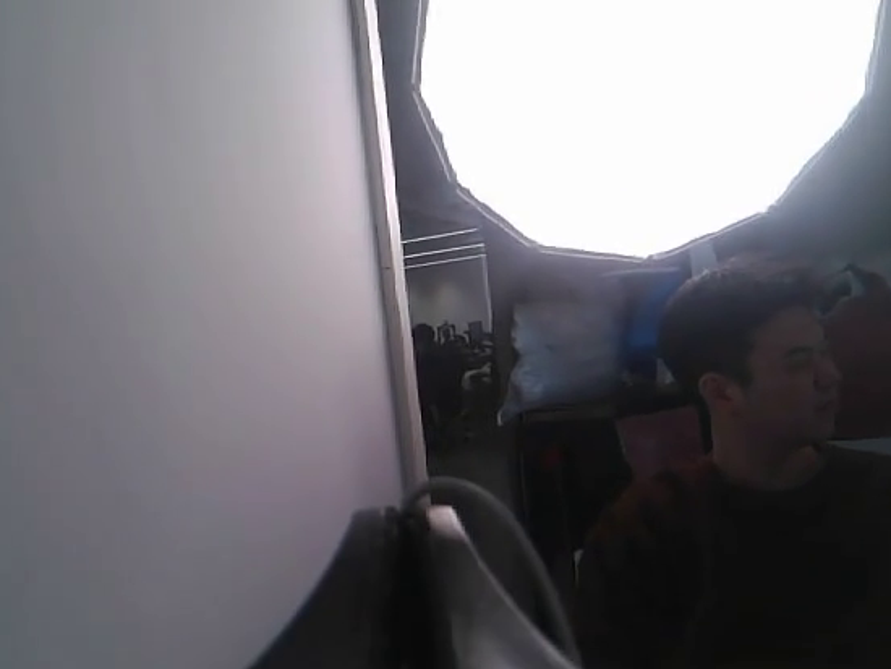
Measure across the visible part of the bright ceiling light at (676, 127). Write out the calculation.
Actual span ~ 75.6 cm
Edge pixels: (438, 127), (838, 127)
Apparent span = 838 - 438 = 400 px
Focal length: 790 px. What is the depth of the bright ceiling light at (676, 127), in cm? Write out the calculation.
Depth = focal length * actual span / apparent span = 790 * 75.6 / 400 = 149.3 cm
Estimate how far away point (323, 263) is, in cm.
119.4
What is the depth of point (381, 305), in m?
1.40
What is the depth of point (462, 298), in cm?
407.5
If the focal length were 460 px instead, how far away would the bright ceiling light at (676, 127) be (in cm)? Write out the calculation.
Depth = focal length * actual span / apparent span = 460 * 75.6 / 400 = 86.9 cm
